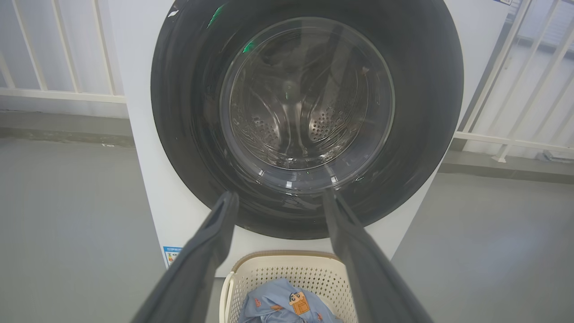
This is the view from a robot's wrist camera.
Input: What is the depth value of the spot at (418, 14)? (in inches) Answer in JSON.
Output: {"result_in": 10.9}
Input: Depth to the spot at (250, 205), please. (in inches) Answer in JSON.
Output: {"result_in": 16.2}
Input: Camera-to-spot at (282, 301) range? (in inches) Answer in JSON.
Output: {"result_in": 17.5}
